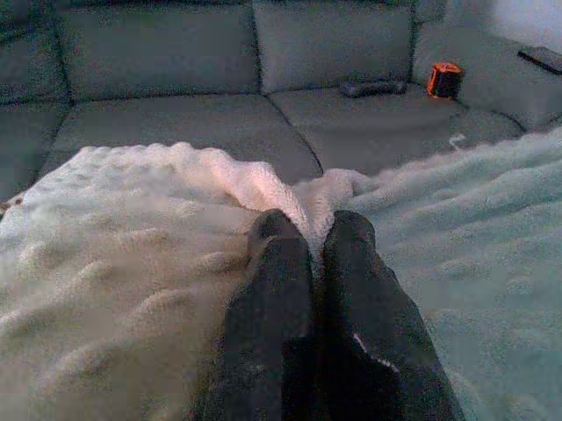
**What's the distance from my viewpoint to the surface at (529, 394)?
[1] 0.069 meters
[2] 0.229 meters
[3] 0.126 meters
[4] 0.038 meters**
1

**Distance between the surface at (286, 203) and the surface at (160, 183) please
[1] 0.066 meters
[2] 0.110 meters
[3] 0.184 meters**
1

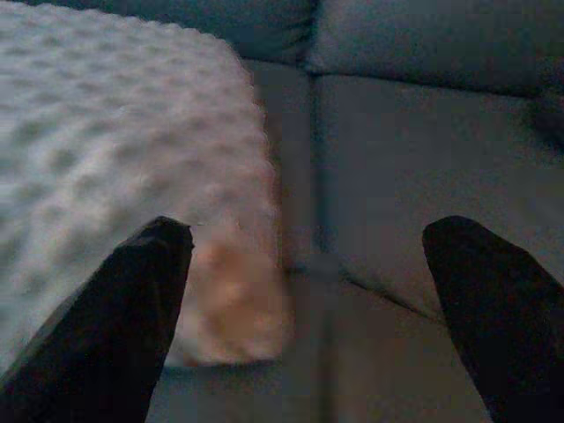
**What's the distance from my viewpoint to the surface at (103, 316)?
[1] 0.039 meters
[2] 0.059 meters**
2

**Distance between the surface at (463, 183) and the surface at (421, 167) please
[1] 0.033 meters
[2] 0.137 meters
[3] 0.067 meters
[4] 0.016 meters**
1

